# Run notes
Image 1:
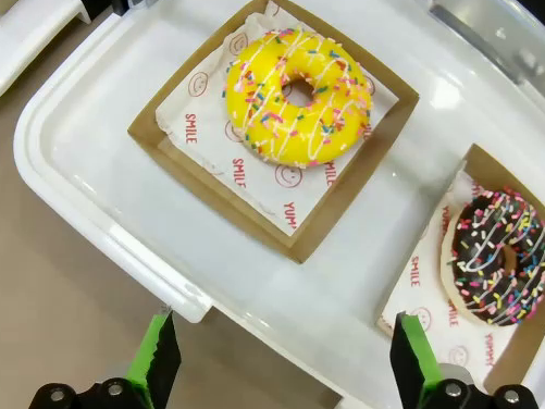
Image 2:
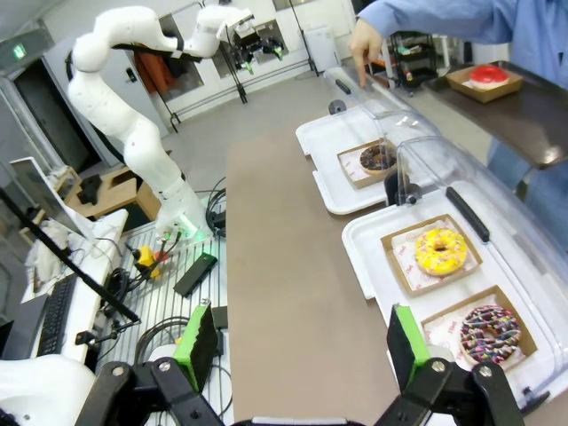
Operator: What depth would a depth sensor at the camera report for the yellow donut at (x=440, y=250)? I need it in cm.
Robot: 50.3
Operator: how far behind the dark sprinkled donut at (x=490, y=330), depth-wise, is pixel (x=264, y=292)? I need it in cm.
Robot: 24.1
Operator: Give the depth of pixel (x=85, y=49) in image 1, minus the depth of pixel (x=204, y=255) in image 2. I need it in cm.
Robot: -71.9
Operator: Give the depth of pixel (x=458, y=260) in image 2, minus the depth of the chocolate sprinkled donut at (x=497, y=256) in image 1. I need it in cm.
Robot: 24.9
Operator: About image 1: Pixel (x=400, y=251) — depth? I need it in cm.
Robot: 25.1
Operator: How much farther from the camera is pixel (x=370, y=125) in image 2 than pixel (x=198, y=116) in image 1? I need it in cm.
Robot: 64.7
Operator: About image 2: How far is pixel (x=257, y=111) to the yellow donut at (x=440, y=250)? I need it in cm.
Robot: 346.1
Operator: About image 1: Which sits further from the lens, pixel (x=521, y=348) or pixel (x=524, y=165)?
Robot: pixel (x=524, y=165)
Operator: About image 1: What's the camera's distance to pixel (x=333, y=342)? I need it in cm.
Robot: 23.1
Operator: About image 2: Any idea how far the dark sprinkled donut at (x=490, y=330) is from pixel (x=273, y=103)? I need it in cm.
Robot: 365.5
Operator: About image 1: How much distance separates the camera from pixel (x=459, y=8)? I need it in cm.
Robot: 27.3
